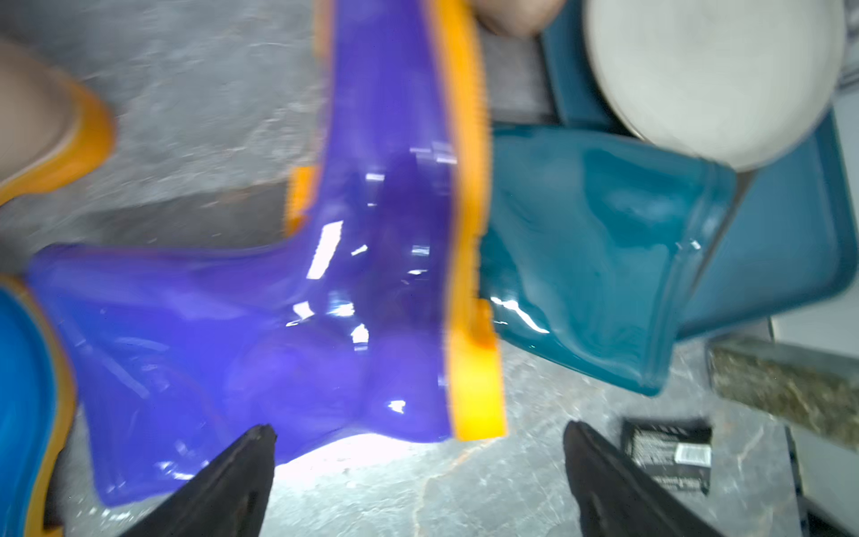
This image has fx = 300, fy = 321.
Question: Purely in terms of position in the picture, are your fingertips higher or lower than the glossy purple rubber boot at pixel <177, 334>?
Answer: Lower.

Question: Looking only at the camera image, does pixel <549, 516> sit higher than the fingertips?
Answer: No.

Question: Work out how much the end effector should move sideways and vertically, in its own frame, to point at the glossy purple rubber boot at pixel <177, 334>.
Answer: 143 mm to the left, 23 mm down.

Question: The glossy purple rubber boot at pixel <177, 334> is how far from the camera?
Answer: 175 mm.

